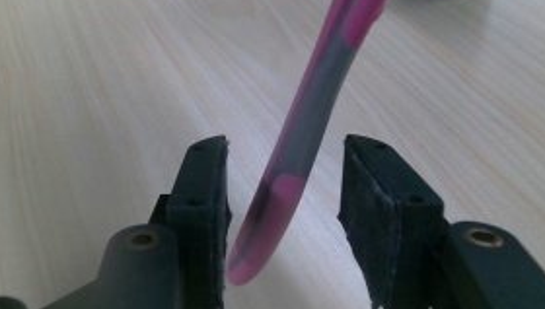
(1) How long would a straight line from the spot at [427, 117] to the spot at [403, 245] be?
A) 9 centimetres B) 16 centimetres
Solution: B
(2) What is the distance between the camera and the spot at [156, 131]?
A) 11 centimetres B) 24 centimetres C) 16 centimetres
Solution: B
(3) Depth of the spot at [427, 117] from the viewer?
A) 41 centimetres B) 22 centimetres
Solution: B
(4) which is deeper the spot at [353, 236] or the spot at [403, 245]
A) the spot at [353, 236] B) the spot at [403, 245]
Solution: A
